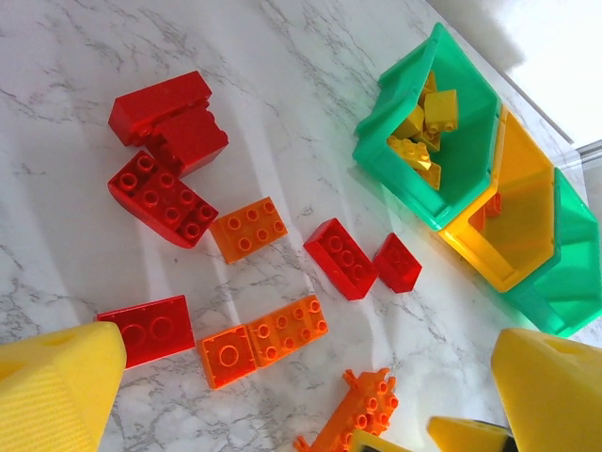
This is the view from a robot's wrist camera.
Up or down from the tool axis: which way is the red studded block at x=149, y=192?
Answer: down
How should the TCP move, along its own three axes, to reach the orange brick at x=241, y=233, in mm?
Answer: 44 millimetres left, 58 millimetres down, 151 millimetres forward
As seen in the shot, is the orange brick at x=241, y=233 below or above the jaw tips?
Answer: above
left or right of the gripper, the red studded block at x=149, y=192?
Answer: left
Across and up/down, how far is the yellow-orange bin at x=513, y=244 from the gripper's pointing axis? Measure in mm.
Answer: 244 millimetres right, 159 millimetres down
